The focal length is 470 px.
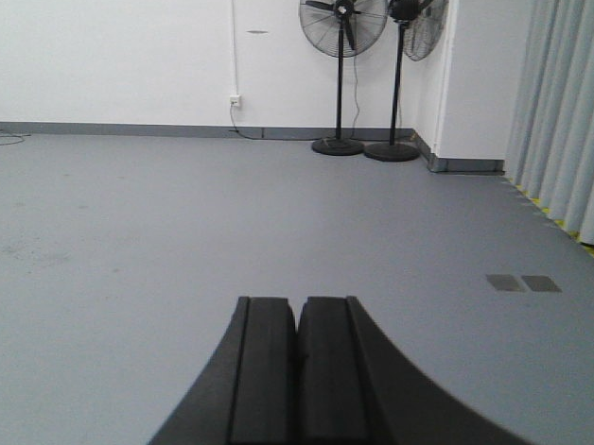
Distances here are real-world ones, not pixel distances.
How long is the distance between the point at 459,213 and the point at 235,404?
2.465 metres

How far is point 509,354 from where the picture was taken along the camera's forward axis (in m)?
1.471

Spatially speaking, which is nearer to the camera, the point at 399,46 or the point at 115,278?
the point at 115,278

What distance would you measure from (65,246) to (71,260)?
0.148 m

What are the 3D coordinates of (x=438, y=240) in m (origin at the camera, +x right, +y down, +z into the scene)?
(0.648, 0.082, 2.150)

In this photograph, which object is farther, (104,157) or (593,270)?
(104,157)

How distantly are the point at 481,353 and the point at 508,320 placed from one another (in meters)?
0.224

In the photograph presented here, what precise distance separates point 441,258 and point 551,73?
1.117m

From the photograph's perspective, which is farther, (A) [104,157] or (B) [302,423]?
(A) [104,157]

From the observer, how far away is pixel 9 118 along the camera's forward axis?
3.813 m

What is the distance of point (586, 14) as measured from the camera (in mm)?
1977

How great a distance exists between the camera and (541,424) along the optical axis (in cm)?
123.4

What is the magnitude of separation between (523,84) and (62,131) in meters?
3.402

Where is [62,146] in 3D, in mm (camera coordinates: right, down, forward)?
(-1760, -572, 3520)

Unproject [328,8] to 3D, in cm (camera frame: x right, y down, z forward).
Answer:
(21.9, -148.5, 320.0)

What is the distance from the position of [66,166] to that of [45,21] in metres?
1.257

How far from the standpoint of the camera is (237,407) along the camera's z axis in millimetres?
99

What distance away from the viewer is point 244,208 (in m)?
2.482

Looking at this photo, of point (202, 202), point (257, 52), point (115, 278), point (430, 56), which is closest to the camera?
point (115, 278)

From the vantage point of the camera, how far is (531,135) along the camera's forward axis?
8.278 ft

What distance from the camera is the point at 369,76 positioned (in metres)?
3.446

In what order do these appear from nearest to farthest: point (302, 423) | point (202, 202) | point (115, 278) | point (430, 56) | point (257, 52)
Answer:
point (302, 423) < point (115, 278) < point (202, 202) < point (430, 56) < point (257, 52)

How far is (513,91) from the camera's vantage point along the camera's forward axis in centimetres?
271.9
